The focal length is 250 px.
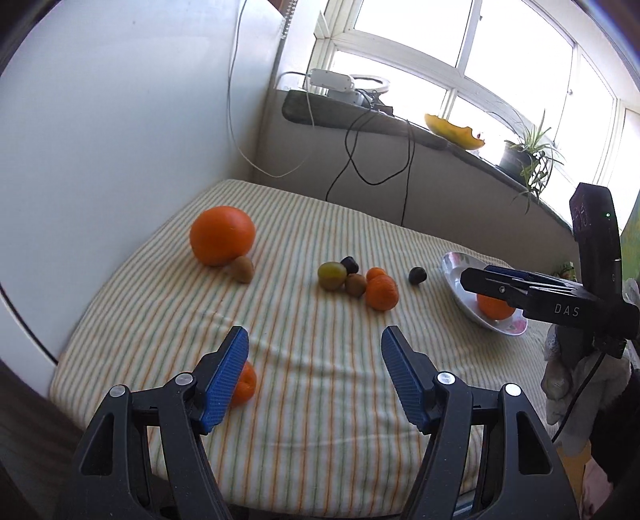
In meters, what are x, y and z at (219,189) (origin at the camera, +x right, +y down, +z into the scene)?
(-0.172, -0.138, 0.401)

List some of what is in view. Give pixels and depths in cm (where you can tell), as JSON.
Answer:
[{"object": "white wall", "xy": [120, 140]}, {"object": "green fruit", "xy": [331, 275], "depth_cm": 26.6}, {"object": "small kiwi", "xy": [243, 269], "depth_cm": 24.5}, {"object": "plant", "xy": [528, 152]}, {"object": "small tangerine", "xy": [245, 382], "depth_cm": 14.7}]

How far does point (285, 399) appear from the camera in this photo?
0.165 meters

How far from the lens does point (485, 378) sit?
0.690ft

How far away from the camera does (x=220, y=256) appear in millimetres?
243

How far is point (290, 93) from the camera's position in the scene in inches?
19.28

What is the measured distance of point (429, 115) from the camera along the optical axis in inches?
21.38

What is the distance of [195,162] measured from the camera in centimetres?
32.7

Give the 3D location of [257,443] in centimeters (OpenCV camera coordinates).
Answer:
(-4.0, 12.3, 13.4)

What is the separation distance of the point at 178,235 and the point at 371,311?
0.843 ft

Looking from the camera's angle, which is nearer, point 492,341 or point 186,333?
point 186,333

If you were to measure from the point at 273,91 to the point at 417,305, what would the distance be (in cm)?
57.2

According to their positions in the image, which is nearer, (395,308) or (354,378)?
(354,378)

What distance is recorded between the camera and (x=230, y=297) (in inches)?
9.10

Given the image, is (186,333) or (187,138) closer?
(186,333)

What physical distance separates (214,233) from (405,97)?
134.7cm

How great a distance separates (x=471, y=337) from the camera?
0.856 feet

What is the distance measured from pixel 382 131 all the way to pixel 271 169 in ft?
0.989
